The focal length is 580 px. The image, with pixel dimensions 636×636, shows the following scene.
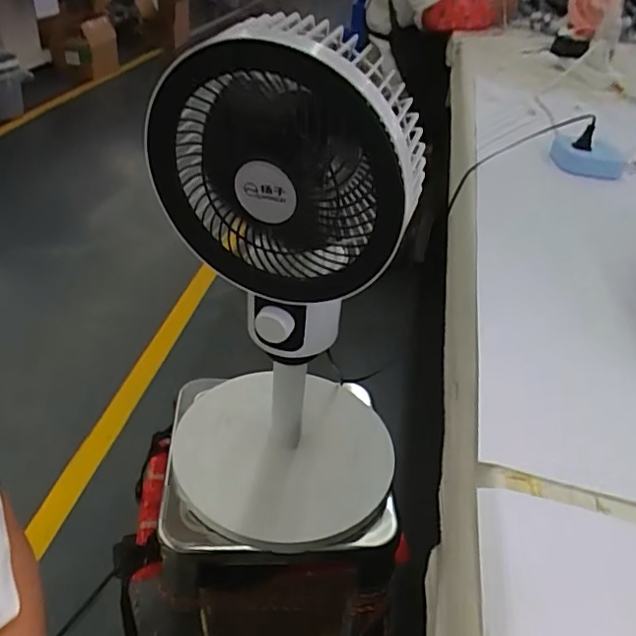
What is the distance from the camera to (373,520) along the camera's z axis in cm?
66.6

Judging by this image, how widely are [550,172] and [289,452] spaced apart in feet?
1.92

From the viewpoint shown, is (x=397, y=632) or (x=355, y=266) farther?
(x=397, y=632)

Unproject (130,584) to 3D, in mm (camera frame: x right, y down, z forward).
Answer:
(-239, 340, 722)

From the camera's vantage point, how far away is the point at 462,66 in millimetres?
1456

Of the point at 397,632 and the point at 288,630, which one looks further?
the point at 288,630

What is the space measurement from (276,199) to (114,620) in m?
0.86

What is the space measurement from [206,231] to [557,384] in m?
0.87

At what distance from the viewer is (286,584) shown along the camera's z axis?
724 mm

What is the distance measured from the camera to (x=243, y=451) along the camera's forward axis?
2.362 feet

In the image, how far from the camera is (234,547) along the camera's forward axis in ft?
2.08

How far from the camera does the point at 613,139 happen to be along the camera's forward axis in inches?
34.95

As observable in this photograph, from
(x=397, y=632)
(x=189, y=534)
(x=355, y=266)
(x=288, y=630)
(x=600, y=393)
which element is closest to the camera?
(x=355, y=266)

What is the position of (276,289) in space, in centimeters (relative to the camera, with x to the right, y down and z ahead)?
(-3.7, -2.5, 51.0)

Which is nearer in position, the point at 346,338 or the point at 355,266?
the point at 355,266

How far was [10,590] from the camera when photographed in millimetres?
331

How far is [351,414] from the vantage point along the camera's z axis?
2.595 feet

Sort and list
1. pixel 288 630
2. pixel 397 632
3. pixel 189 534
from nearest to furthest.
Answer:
pixel 189 534
pixel 397 632
pixel 288 630

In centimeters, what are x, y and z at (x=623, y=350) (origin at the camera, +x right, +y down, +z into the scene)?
(51.7, 5.6, 100.3)

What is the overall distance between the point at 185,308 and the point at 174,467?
40.15 inches

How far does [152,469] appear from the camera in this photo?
32.55 inches

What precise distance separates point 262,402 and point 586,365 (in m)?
0.66

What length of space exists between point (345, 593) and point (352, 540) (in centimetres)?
11.6
